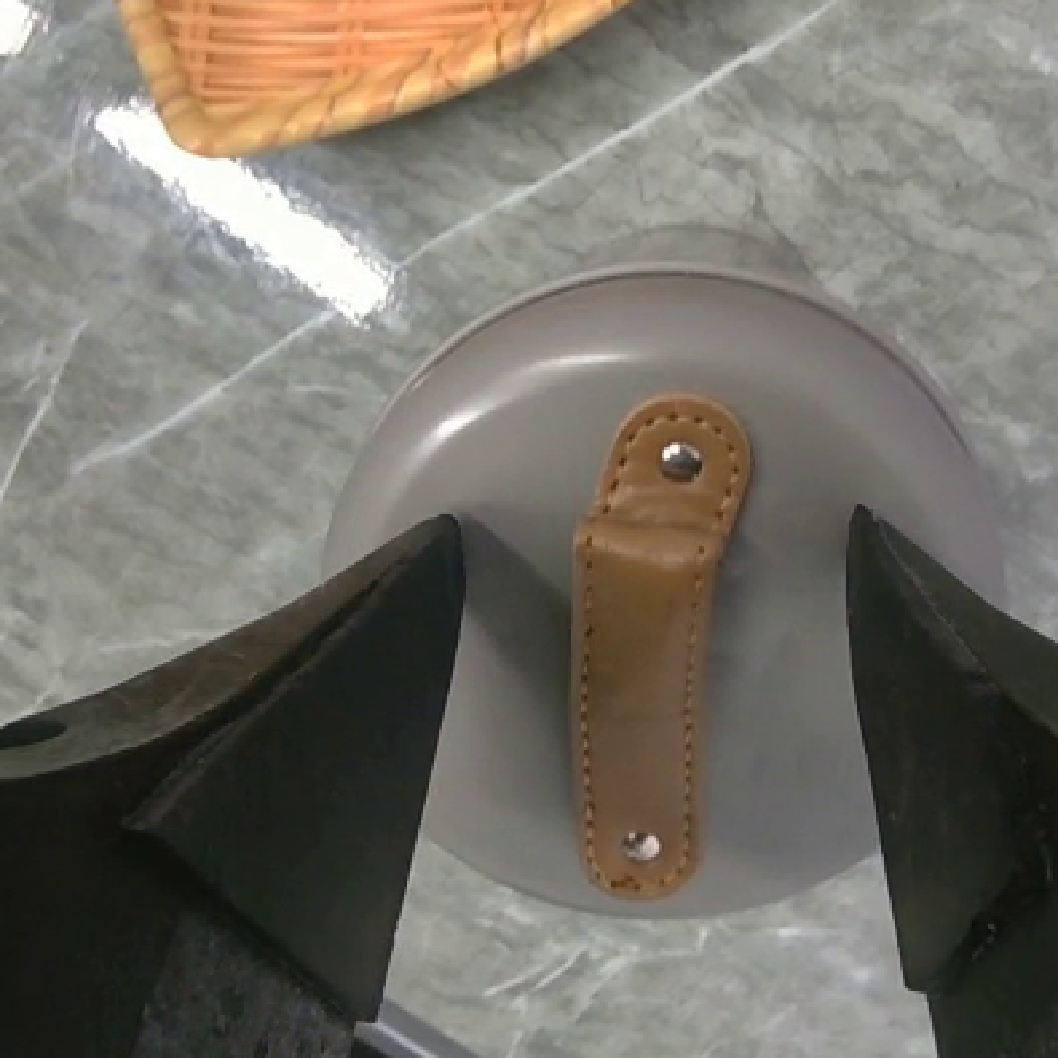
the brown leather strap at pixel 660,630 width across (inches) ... 0.7
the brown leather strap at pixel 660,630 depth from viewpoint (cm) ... 14.0
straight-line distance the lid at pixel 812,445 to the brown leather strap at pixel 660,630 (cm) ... 3.3
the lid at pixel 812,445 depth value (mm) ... 146
